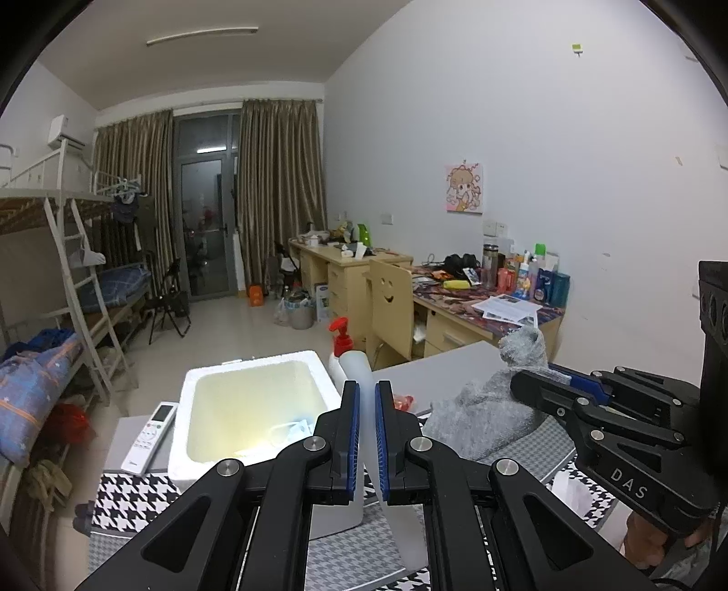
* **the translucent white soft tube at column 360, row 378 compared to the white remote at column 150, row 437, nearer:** the translucent white soft tube
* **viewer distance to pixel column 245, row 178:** 3.05 m
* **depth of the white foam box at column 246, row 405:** 0.33 m
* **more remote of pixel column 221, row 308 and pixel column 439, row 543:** pixel column 221, row 308
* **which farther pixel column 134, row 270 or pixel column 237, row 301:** pixel column 237, row 301
